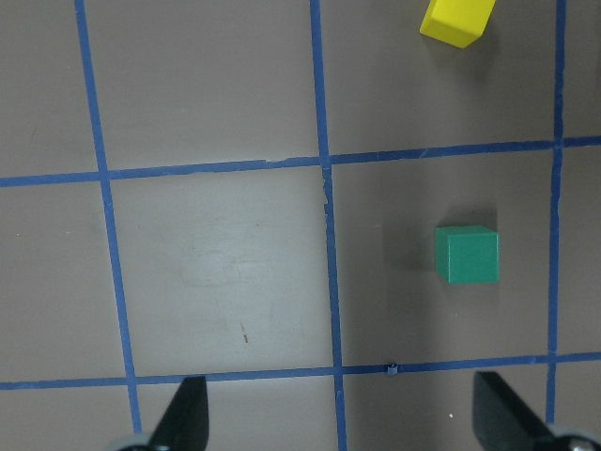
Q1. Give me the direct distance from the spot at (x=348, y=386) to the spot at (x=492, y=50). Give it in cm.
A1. My estimate is 39 cm.

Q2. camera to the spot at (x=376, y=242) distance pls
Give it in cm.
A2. I'd estimate 47 cm.

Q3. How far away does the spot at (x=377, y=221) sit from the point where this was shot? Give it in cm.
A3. Its depth is about 47 cm.

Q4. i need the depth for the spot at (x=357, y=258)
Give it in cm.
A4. Somewhere near 48 cm.

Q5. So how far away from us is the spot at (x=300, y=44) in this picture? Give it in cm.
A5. The depth is 44 cm.

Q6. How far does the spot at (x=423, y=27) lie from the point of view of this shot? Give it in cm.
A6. 42 cm or so.

